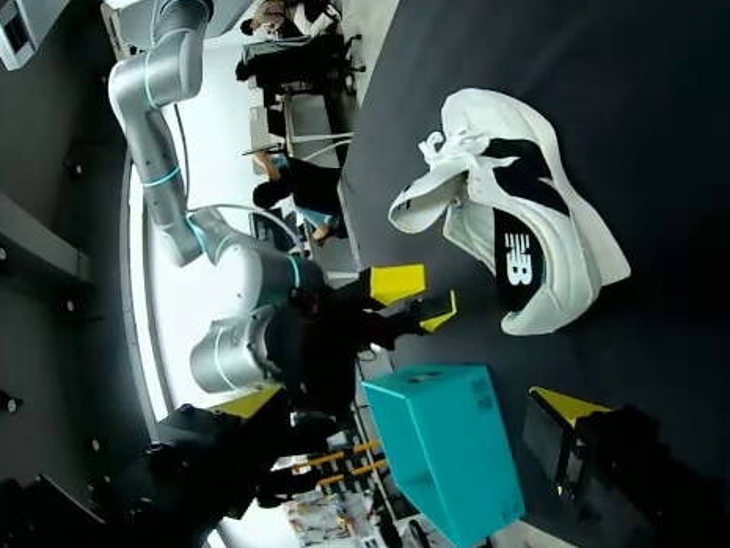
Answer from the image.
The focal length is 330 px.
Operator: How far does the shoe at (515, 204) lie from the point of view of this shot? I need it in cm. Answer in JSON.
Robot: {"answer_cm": 23.0}
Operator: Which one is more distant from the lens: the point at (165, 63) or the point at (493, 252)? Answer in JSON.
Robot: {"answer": "point at (165, 63)"}
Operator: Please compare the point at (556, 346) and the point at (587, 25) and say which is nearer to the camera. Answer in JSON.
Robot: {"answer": "point at (587, 25)"}
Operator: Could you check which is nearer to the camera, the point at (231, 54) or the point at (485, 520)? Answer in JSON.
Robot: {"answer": "point at (485, 520)"}
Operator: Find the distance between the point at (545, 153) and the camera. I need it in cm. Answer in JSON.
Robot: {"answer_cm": 25.2}
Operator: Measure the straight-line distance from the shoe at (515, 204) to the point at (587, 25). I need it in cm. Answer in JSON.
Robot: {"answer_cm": 19.1}
